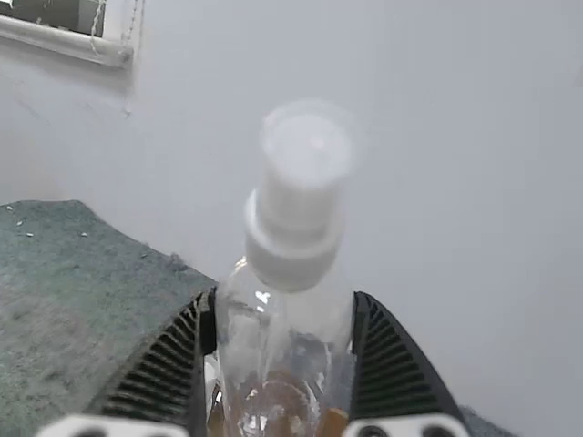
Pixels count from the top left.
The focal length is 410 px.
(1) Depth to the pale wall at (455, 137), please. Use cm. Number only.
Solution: 39.9
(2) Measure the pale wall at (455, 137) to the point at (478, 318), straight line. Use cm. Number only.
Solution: 18.4
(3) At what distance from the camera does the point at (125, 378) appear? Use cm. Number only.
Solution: 8.5
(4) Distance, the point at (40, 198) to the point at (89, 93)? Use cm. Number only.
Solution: 23.7
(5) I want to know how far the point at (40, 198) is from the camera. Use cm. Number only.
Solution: 72.4
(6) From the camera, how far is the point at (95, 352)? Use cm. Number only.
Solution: 40.0
